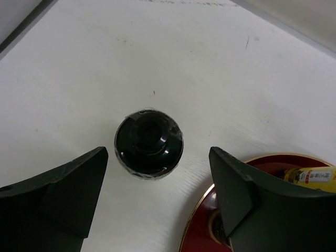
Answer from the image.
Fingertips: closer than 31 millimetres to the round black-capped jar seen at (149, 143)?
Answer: yes
